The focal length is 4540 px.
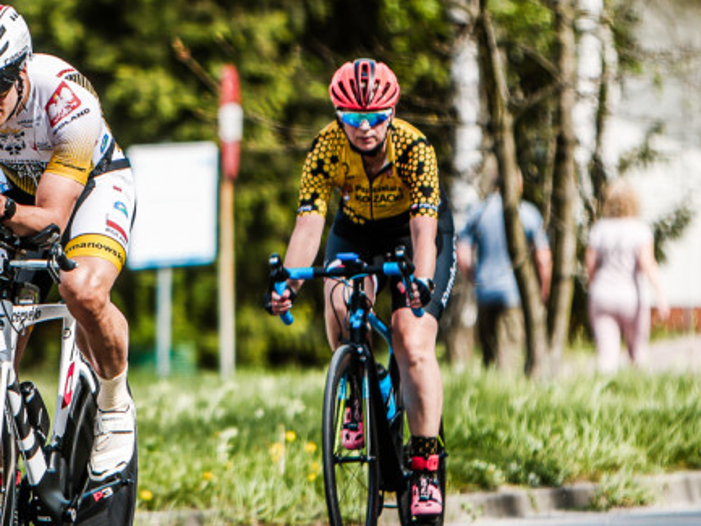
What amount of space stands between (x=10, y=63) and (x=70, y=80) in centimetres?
64

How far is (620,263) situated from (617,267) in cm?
8

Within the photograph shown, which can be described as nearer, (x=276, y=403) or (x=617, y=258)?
(x=276, y=403)

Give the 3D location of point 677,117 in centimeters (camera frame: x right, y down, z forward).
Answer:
(461, -205, 6423)

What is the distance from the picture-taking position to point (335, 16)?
5654 centimetres

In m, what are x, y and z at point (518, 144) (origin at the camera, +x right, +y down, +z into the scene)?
(1.36, -0.95, 36.75)

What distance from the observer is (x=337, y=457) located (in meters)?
17.1

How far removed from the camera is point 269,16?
174 ft

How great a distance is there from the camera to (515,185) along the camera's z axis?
33.4m

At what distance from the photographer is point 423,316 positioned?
17.8 m

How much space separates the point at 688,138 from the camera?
61.9 metres

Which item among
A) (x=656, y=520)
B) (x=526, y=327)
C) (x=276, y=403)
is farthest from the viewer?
(x=526, y=327)

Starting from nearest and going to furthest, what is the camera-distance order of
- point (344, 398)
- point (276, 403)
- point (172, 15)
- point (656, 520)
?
point (344, 398), point (656, 520), point (276, 403), point (172, 15)

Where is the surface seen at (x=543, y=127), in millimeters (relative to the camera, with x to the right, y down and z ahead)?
(1580, -1116, 37347)

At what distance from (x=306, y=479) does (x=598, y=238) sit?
12.1 meters

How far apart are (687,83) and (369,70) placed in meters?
24.6

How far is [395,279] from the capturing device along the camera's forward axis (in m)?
17.6

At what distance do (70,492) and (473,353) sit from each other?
1191 inches

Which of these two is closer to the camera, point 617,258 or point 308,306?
point 617,258

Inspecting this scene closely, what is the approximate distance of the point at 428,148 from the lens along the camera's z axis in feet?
57.8

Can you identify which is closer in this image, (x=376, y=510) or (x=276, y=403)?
(x=376, y=510)

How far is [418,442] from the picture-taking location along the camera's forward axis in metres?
17.9

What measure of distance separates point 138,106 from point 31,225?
122ft
